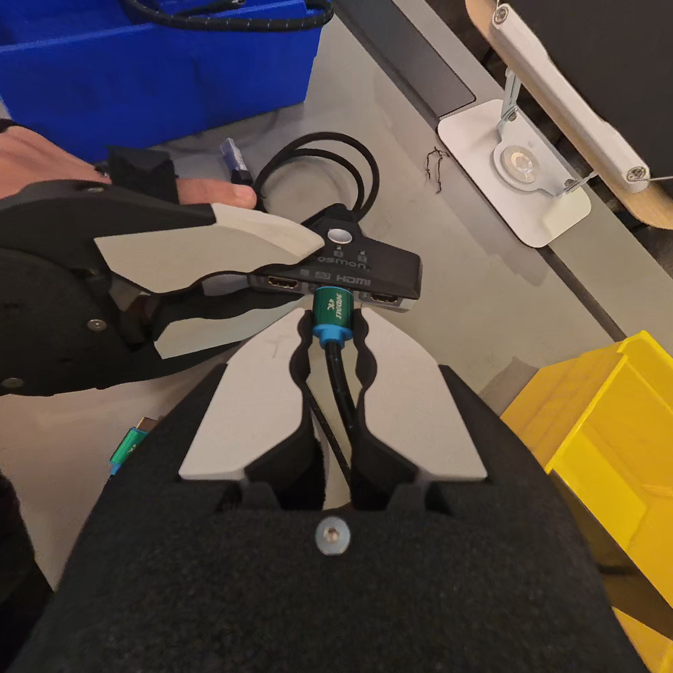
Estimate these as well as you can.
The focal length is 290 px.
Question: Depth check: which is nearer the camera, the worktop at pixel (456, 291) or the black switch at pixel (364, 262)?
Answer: black switch

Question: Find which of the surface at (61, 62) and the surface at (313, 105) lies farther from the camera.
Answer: surface at (313, 105)

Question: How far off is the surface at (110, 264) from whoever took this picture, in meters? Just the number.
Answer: 0.105

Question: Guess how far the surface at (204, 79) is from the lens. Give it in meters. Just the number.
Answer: 0.266

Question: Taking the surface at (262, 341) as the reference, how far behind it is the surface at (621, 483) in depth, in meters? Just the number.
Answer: 0.214

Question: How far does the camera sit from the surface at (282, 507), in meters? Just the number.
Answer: 0.238

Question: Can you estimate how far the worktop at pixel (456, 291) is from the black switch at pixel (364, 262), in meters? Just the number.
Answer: 0.226

